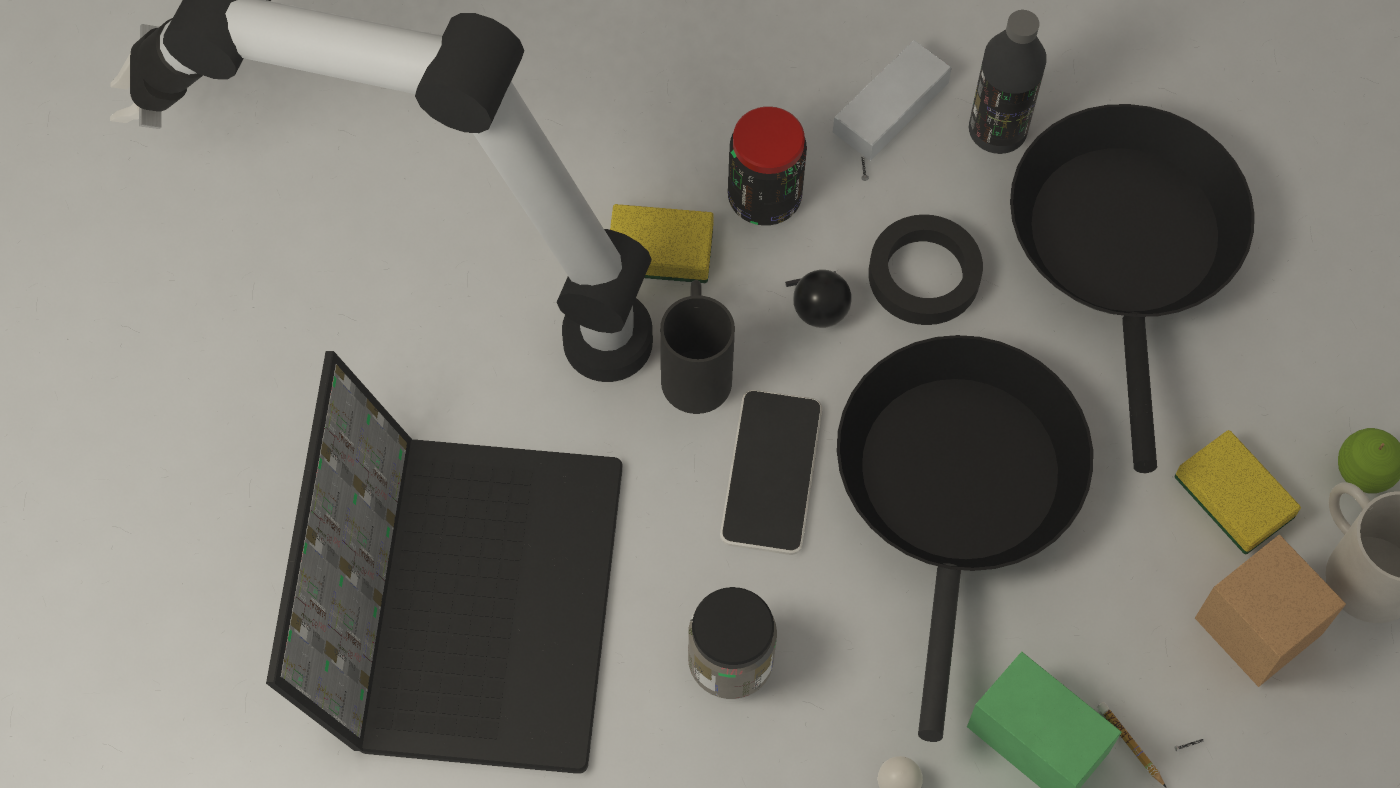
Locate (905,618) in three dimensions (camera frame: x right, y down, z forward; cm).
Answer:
(19.0, 20.7, 212.5)

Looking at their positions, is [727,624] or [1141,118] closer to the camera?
[727,624]

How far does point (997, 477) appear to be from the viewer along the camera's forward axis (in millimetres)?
2182

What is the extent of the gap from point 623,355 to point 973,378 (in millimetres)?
339

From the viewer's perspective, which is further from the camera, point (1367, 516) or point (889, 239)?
point (889, 239)

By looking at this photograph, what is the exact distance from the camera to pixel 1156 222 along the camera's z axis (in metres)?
2.300

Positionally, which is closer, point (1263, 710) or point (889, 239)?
point (1263, 710)

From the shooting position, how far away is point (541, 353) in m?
2.237

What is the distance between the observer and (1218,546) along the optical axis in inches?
84.98

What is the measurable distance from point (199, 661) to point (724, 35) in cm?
83.6

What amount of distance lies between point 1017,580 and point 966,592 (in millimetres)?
50

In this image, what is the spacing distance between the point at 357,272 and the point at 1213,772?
0.944 meters

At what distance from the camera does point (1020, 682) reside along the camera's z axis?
202.8 cm

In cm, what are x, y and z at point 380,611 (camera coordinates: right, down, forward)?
(-29.2, 19.9, 210.3)

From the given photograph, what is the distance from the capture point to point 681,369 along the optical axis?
212.9 centimetres

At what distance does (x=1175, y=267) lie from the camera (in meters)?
2.279

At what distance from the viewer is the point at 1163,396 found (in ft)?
7.295

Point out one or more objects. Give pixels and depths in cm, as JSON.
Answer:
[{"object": "ball", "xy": [822, 298], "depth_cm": 220.4}, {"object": "box", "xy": [1269, 610], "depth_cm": 204.2}]
